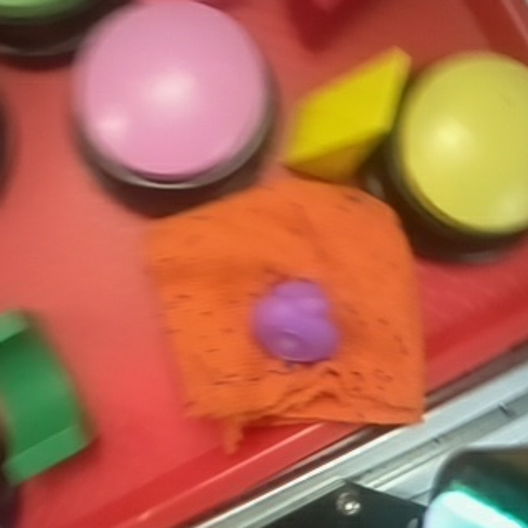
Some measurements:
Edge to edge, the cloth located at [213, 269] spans 9.8 cm.
